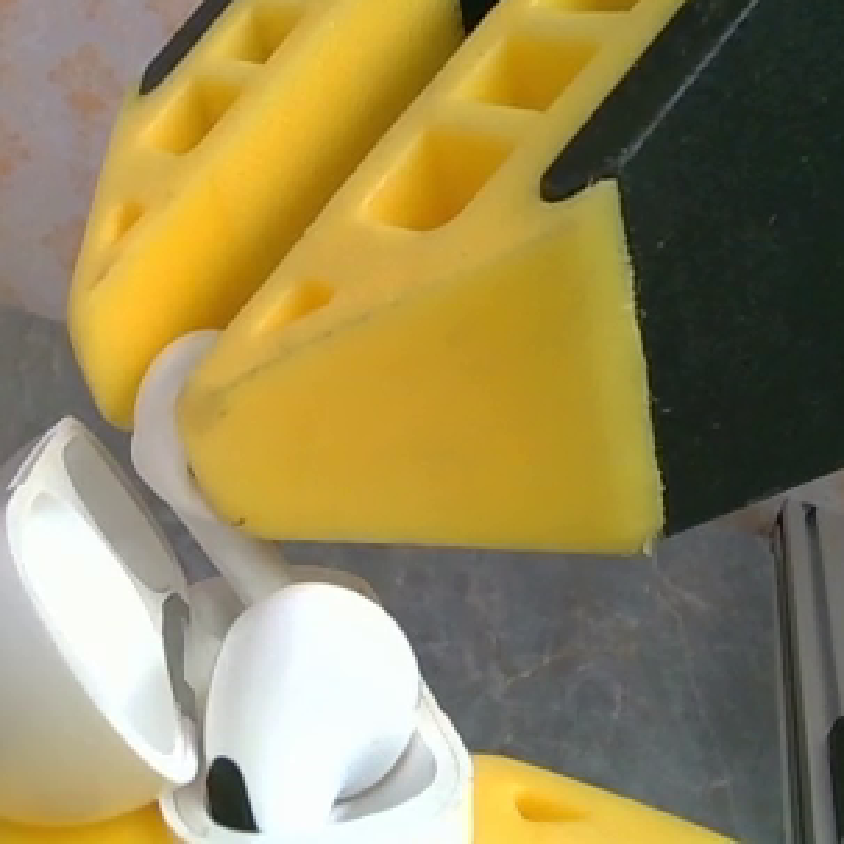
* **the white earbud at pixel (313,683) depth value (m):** 0.07
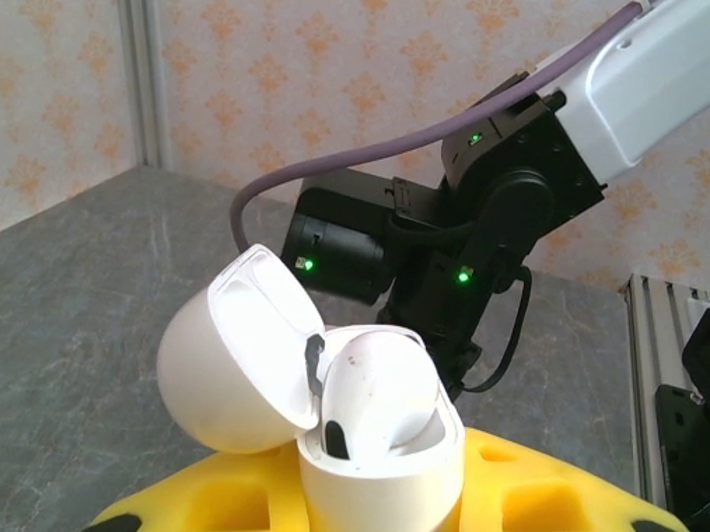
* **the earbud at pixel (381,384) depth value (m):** 0.07
